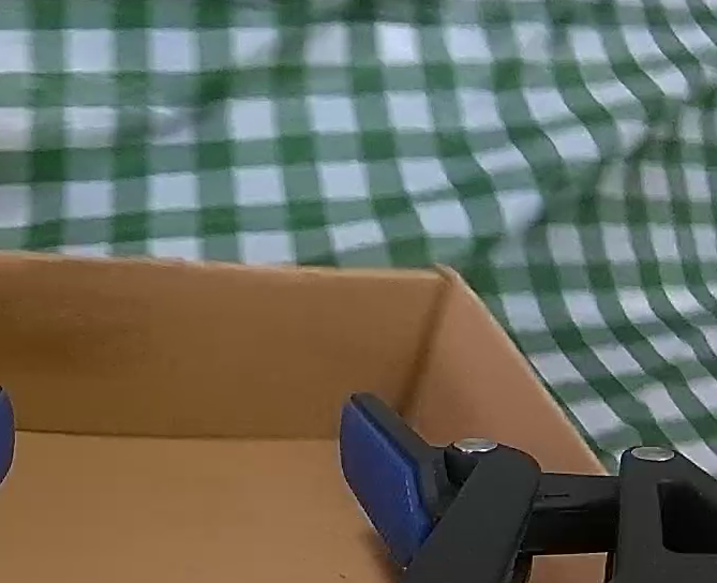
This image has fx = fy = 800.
Input: Guess how far the spot at pixel (700, 108) is from the lens.
Output: Approx. 0.742 meters
Input: Distance, the spot at pixel (26, 224) to the spot at pixel (628, 413)?
Output: Approx. 0.447 meters
Input: Which one is deeper in the image, the spot at pixel (335, 546) or the spot at pixel (628, 413)?
Output: The spot at pixel (628, 413)
